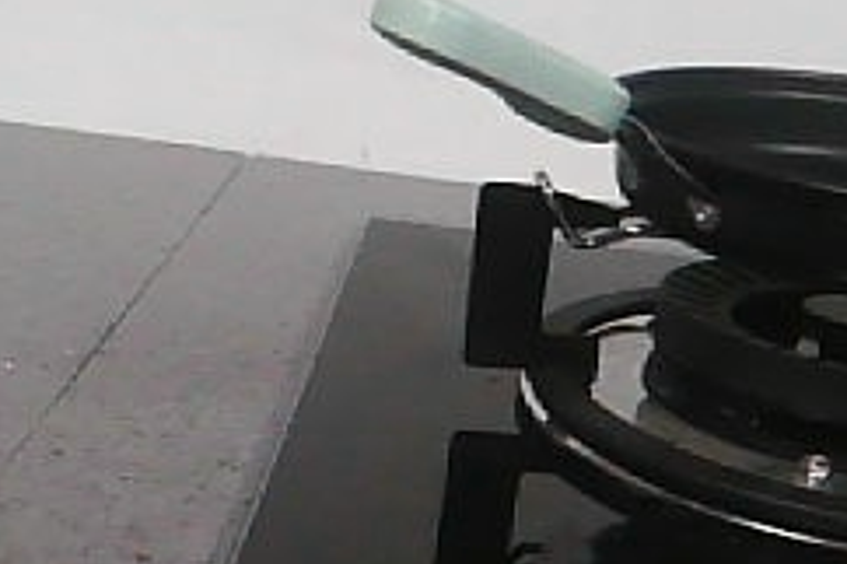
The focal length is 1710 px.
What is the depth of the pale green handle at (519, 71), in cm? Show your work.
True size ≈ 6.2 cm
Opposite edges: (376, 0), (621, 122)
Size in the image = √((621 - 376)² + (122 - 0)²) = 274 px
Depth = focal length × true size / size in the image = 1710 × 6.2 / 274 = 38.7 cm
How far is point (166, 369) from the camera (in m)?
0.470
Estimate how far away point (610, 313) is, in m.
0.505
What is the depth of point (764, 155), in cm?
50.2
